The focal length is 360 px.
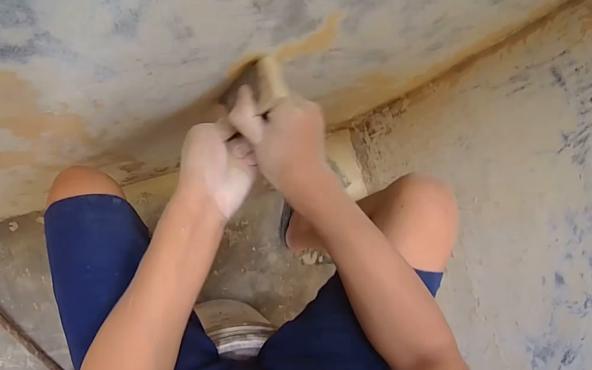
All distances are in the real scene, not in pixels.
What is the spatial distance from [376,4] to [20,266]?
0.942 metres

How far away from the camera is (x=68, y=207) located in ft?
1.006

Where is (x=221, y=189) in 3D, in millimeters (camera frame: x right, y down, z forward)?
(-71, 4, 340)

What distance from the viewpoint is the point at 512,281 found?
533 mm

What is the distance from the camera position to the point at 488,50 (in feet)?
1.529

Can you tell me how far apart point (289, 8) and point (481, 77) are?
40.8 cm

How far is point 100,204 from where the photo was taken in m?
0.319

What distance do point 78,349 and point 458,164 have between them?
0.651m

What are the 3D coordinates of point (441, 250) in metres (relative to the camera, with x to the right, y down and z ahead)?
(0.183, 0.078, 0.418)

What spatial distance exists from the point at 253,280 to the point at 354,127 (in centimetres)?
46.5

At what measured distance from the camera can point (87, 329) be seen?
30.0 centimetres

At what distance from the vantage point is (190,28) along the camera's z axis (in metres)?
0.217

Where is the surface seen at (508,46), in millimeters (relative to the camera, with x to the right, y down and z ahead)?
(322, -194, 433)

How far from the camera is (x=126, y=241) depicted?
1.080ft

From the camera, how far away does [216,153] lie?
1.101ft

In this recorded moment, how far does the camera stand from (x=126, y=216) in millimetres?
340
